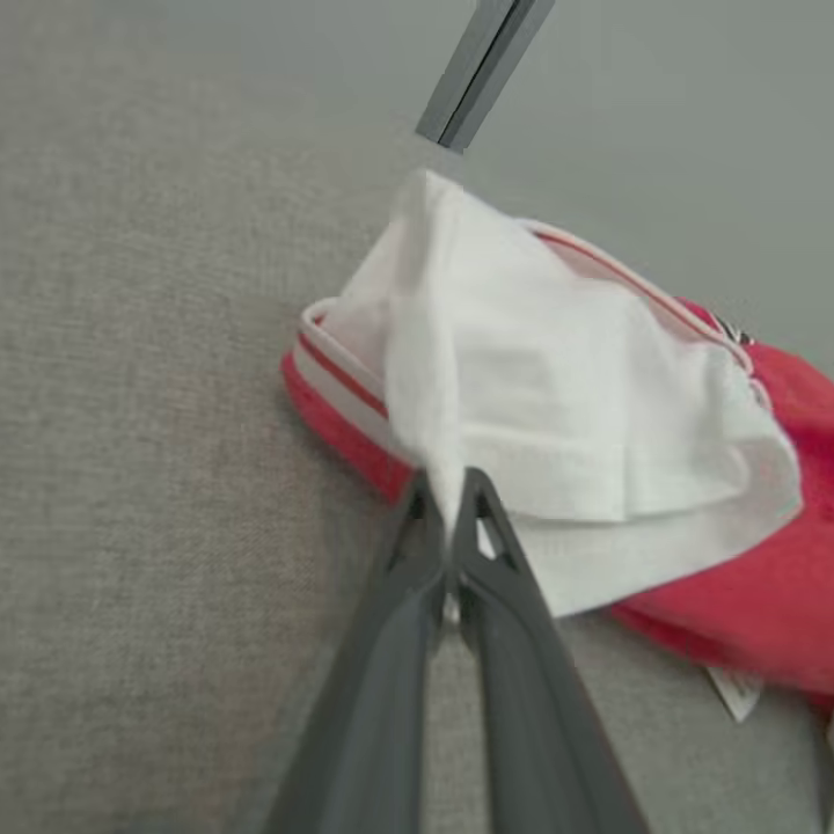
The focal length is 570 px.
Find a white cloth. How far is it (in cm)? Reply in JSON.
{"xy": [558, 389], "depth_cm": 12.4}
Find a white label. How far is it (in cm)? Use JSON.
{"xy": [738, 696], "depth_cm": 18.5}
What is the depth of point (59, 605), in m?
0.100
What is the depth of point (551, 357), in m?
0.125
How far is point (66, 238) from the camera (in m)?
0.143
